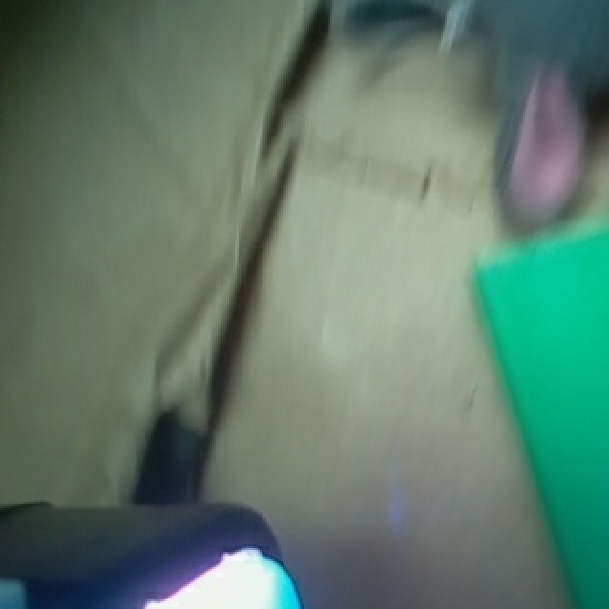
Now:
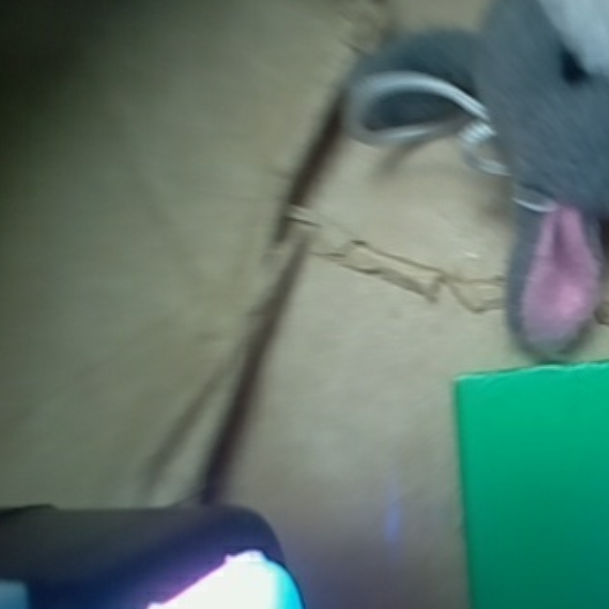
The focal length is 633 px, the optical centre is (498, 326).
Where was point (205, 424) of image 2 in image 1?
[208, 324]
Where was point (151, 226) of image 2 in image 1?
[141, 142]
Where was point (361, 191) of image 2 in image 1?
[347, 97]
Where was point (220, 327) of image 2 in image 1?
[216, 233]
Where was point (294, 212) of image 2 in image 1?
[283, 120]
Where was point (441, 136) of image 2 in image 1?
[422, 40]
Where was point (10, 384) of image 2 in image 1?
[7, 307]
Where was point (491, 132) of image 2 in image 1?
[474, 19]
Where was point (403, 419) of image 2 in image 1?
[400, 309]
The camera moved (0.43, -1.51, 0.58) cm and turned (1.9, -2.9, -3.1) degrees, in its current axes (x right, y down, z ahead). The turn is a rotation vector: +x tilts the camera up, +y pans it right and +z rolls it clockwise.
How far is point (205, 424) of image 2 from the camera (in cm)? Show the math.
Same point in image 1: (208, 324)
Lens distortion: small
With the camera's turn undone = (208, 324) rotated by (-1.9, 2.9, 3.1) degrees = (246, 330)
Shift in y = 330 - 424 = -94 px
Pixels from centre = 330 - 326 = 4 px
Depth = (focal length * move down - pixels from centre * move ahead) / shift = (633 * (-1.51) - 4 * 0.58) / (-94) = (-955.83 - 2.32) / (-94) = -958.15 / (-94) = 10.2 cm
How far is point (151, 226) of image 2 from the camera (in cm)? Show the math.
Same point in image 1: (141, 142)
Lens distortion: too large to triangulate
Depth ~ 10.9 cm
